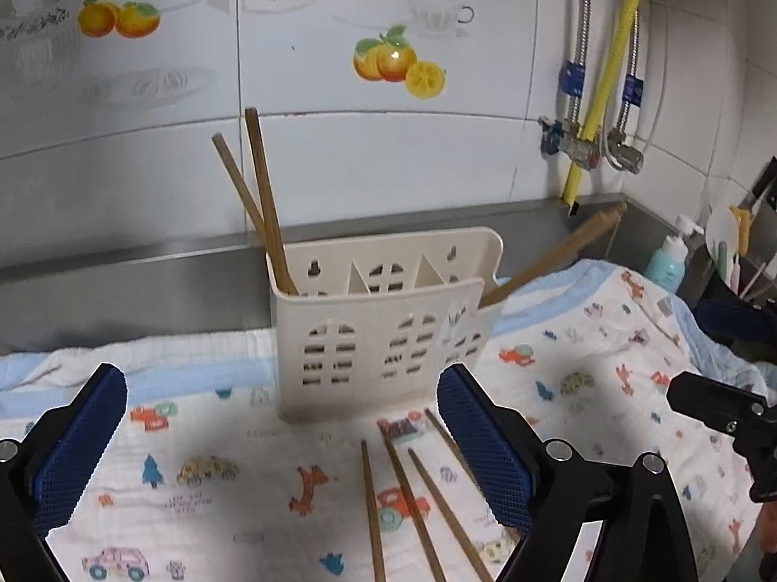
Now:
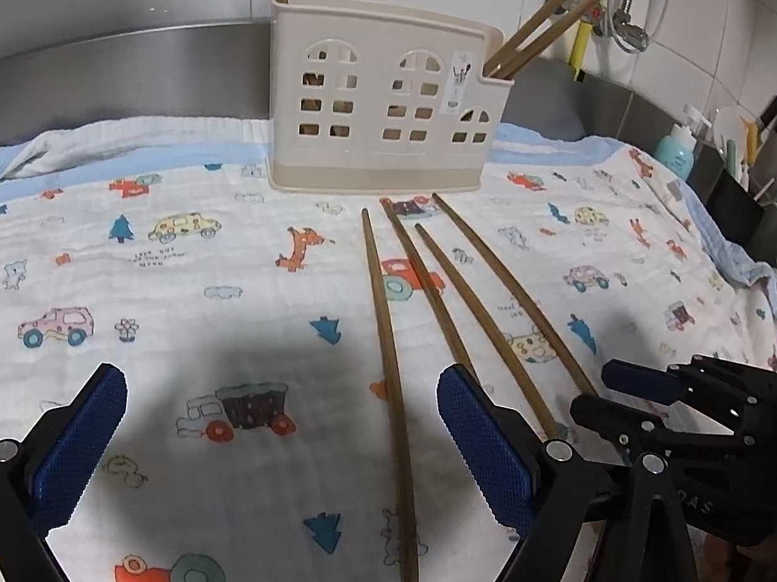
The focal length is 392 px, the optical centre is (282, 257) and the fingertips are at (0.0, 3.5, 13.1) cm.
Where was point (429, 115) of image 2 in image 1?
[424, 354]
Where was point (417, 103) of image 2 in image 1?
[412, 349]
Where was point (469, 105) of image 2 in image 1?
[463, 334]
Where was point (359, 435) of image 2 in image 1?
out of view
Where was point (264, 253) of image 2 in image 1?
[278, 499]
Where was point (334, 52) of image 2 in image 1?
[333, 330]
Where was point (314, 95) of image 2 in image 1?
[315, 360]
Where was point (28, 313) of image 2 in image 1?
[87, 549]
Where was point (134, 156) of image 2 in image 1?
[147, 375]
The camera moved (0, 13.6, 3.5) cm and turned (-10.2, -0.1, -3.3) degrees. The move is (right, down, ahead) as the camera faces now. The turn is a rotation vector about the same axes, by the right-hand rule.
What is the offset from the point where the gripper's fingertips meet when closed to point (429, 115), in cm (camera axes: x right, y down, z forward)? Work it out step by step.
Match in image 1: (424, 354)
Lens distortion: too large to triangulate
Depth ≈ 26.2 cm
Right of the camera ≈ 10.9 cm
Down from the camera ≈ -10.5 cm
From the fingertips = (right, down, depth) − fingertips = (10.9, -10.5, 26.2) − (0.0, 3.5, 13.1) = (10.9, -14.0, 13.1) cm
Would the fingertips close on that exact spot? no
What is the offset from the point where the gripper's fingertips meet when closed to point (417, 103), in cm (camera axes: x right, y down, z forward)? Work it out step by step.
Match in image 1: (412, 349)
Lens distortion: too large to triangulate
Depth ≈ 25.3 cm
Right of the camera ≈ 9.7 cm
Down from the camera ≈ -11.0 cm
From the fingertips = (right, down, depth) − fingertips = (9.7, -11.0, 25.3) − (0.0, 3.5, 13.1) = (9.7, -14.5, 12.2) cm
Would the fingertips close on that exact spot? no
